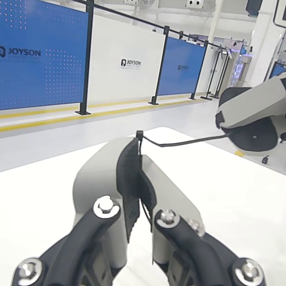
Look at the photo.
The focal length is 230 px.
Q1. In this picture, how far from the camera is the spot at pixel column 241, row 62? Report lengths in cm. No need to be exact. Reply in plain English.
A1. From the viewpoint of this photo, the spot at pixel column 241, row 62 is 427 cm away.

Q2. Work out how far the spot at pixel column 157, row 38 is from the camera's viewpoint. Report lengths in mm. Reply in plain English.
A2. The distance between the lens and the spot at pixel column 157, row 38 is 3244 mm.

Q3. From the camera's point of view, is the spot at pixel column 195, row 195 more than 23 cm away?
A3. Yes.

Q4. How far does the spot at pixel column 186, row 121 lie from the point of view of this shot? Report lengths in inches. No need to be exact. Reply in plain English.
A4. Along the camera's viewing axis, the spot at pixel column 186, row 121 is 122 in out.

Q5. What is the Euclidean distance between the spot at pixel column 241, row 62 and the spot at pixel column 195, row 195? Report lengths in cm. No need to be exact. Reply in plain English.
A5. Between the spot at pixel column 241, row 62 and the spot at pixel column 195, row 195, the distance is 447 cm.

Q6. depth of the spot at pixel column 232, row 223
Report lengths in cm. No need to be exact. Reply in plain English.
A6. The spot at pixel column 232, row 223 sits 40 cm from the camera.

